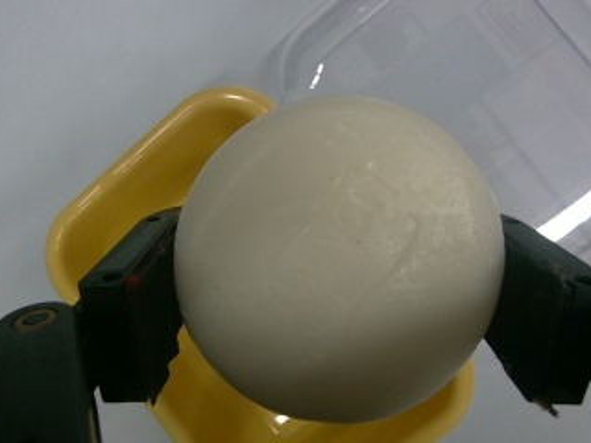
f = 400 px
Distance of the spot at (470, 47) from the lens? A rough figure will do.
It's about 147 millimeters away.
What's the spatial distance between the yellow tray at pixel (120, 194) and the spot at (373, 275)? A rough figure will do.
approx 94 millimeters
